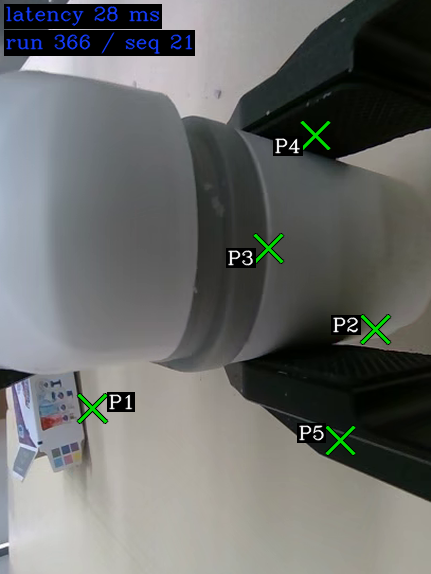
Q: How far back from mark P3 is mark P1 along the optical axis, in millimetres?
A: 245 millimeters behind.
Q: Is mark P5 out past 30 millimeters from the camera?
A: Yes.
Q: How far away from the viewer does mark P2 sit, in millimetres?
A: Around 88 millimeters.
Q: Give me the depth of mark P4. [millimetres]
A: Estimated at 75 millimeters.
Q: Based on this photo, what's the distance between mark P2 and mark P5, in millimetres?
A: I'd say 34 millimeters.
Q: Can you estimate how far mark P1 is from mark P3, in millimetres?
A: I get 282 millimeters.
